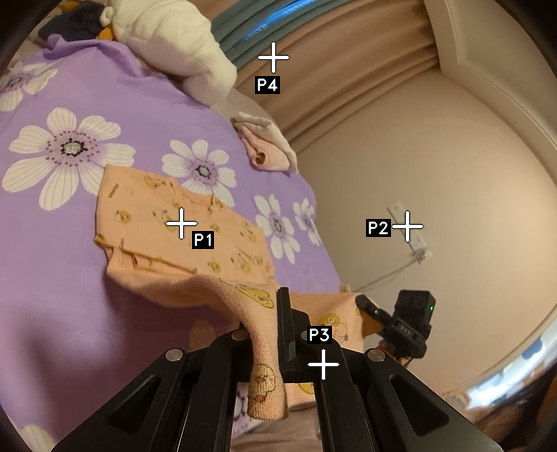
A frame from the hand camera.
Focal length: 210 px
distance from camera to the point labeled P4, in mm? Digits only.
1008
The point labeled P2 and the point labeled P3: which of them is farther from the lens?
point labeled P2
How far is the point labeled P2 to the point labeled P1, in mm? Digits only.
1246
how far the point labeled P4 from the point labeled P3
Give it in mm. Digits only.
1525
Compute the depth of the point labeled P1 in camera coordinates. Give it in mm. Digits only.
345
